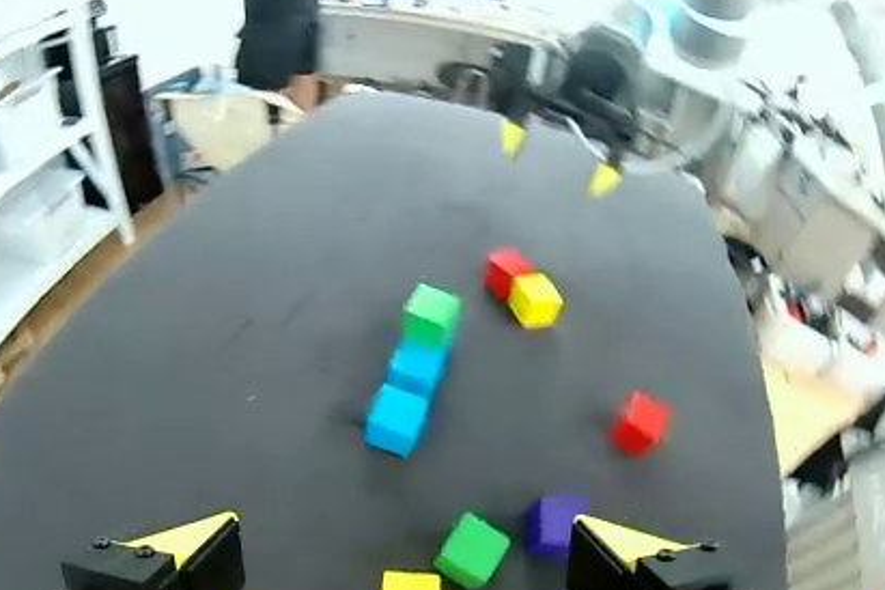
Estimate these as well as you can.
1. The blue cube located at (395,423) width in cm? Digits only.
3.4
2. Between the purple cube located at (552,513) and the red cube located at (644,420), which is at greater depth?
red cube
